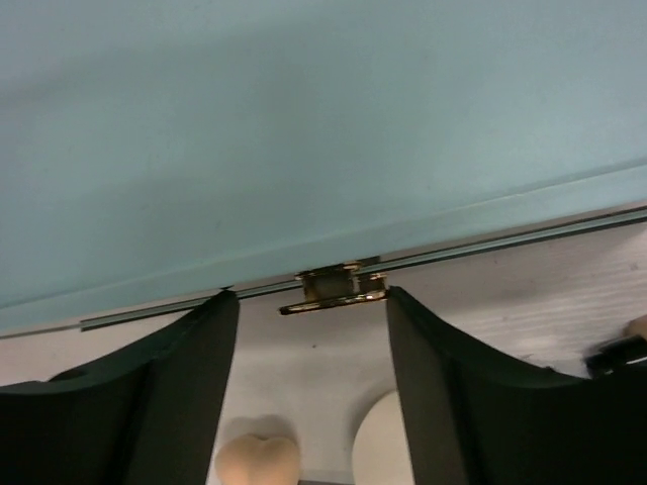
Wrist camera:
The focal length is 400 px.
1. How much farther into the scene does the sponge at <256, 460> lie than the spot at <417, 154>? Answer in a sentence.
Taking the spot at <417, 154> as the reference, the sponge at <256, 460> is farther away by 139 mm.
2. i need the depth for the gold knob at <334, 288>
Answer in a sentence.
In camera coordinates, the gold knob at <334, 288> has a depth of 139 mm.
3. How far is it from the spot at <185, 123> over to the gold knob at <334, 288>? Answer in a sentence.
The actual distance between the spot at <185, 123> and the gold knob at <334, 288> is close to 71 mm.
4. Tell me the distance from the camera to the spot at <185, 123>. Answer in a sentence.
From where the picture was taken, the spot at <185, 123> is about 121 mm away.
5. Estimate the camera's range to the spot at <123, 435>. Use a full sentence.
The camera's distance to the spot at <123, 435> comes out to 64 mm.
6. If I'm looking through this camera, how far away is the spot at <375, 182>? Tell me briefly.
The spot at <375, 182> sits 106 mm from the camera.
7. So is the spot at <178, 17> further from the camera than 60 mm, would you say? Write 1 for yes and 0 for no.
1
8. For this image, is the camera closer to the spot at <460, 464> or not, when compared with the spot at <541, 214>? Write 1 for yes and 0 for no.
1
